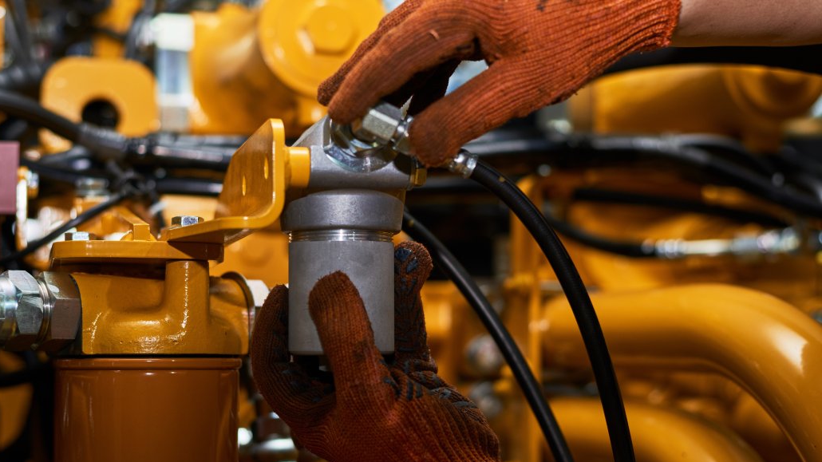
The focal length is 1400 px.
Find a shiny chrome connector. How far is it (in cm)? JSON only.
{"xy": [731, 245], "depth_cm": 138.3}
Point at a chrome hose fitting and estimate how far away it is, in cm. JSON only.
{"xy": [397, 135], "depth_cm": 80.2}
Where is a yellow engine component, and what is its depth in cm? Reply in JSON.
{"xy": [100, 89], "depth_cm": 131.6}
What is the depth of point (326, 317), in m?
0.802
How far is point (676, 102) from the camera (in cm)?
139.3
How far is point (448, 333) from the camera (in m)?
1.382
